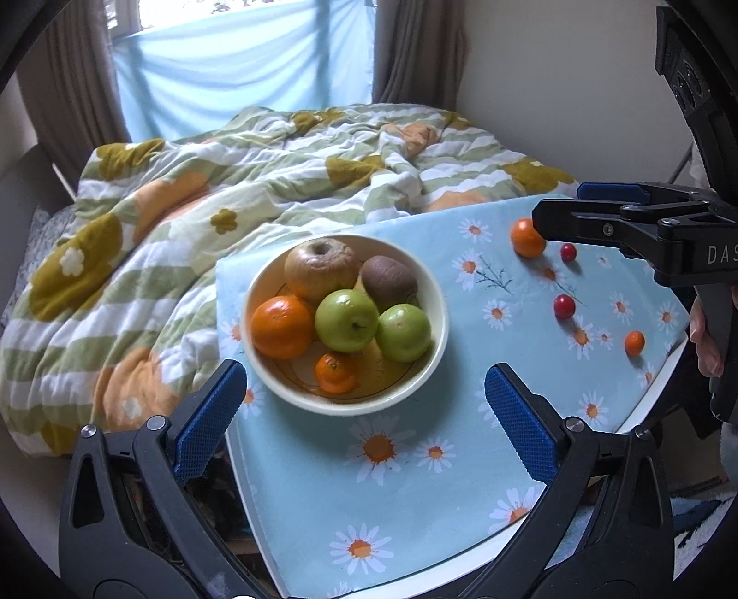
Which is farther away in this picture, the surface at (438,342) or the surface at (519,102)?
The surface at (519,102)
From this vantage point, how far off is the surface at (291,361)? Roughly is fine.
26 cm
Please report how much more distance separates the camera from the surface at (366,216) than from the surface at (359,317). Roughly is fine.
38 cm
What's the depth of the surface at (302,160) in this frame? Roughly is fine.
73 cm
